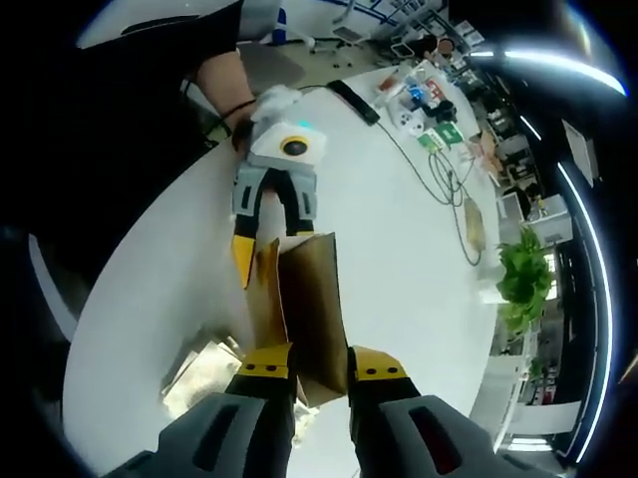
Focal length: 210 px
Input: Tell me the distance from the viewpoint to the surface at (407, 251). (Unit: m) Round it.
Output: 0.44 m
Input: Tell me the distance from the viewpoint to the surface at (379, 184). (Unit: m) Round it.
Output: 0.43 m
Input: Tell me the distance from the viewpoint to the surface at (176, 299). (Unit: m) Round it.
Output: 0.20 m
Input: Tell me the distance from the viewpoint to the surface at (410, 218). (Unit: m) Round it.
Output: 0.47 m
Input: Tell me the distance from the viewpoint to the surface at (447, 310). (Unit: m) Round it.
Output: 0.49 m
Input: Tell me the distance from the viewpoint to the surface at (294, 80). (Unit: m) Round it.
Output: 1.45 m
